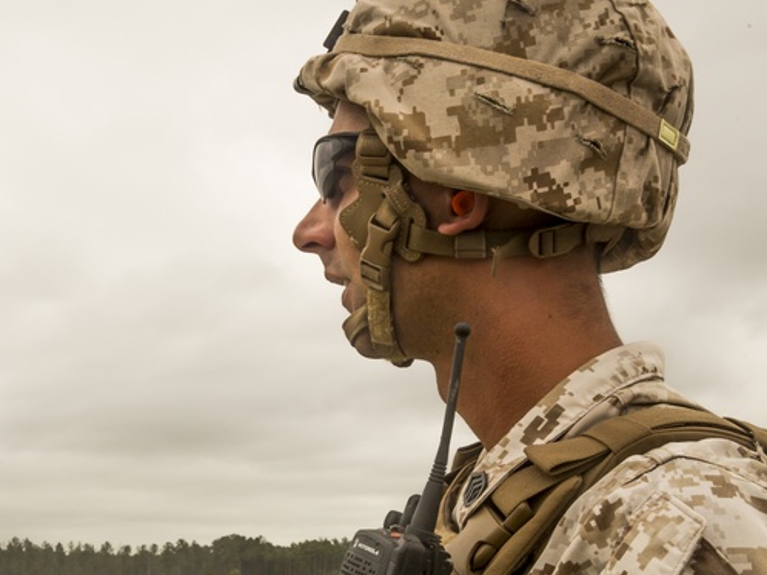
The distance between the lens and the helmet chin strap at (415,241) is 90.6cm.
The distance between the lens and the spot at (562,159) is 86.4cm.
The distance between the lens and the spot at (615,104) is 87.4cm.
